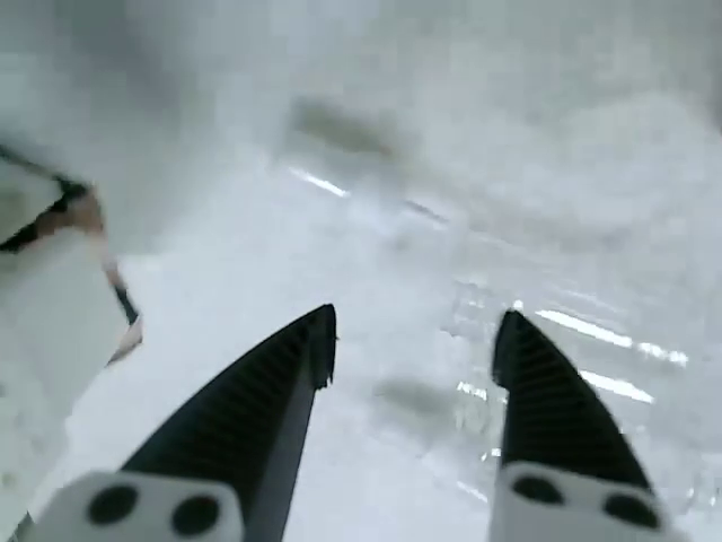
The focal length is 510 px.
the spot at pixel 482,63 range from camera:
0.16 m
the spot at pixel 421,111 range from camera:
0.17 m
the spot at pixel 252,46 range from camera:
0.16 m
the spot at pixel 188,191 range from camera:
0.18 m
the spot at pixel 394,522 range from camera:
0.25 m
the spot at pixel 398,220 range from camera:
0.18 m
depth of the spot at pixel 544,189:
0.17 m
